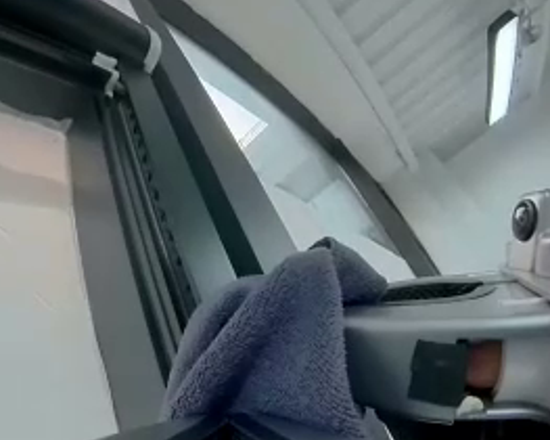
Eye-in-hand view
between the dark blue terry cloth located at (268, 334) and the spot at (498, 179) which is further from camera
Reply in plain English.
From the camera's viewpoint, the farther of the dark blue terry cloth located at (268, 334) and the spot at (498, 179) is the spot at (498, 179).
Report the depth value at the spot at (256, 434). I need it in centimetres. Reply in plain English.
Looking through the camera, the spot at (256, 434) is about 8.3 centimetres away.
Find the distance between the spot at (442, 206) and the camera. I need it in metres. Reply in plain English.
Along the camera's viewing axis, the spot at (442, 206) is 2.840 metres out.
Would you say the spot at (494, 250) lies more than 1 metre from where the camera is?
Yes
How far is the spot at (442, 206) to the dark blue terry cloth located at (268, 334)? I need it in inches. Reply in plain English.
Taking depth into account, the spot at (442, 206) and the dark blue terry cloth located at (268, 334) are 124.1 inches apart.
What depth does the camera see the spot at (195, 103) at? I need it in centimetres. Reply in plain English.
The z-distance from the camera to the spot at (195, 103) is 24.0 centimetres.
